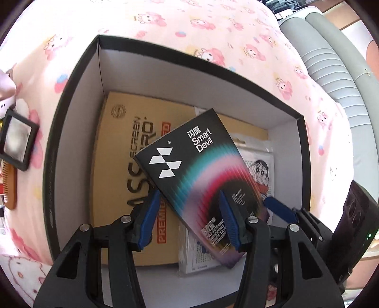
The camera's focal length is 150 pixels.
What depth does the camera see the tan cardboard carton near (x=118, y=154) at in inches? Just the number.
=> 5.2
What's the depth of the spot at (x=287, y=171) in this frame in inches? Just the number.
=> 7.8
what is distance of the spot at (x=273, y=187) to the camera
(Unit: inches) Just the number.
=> 7.6
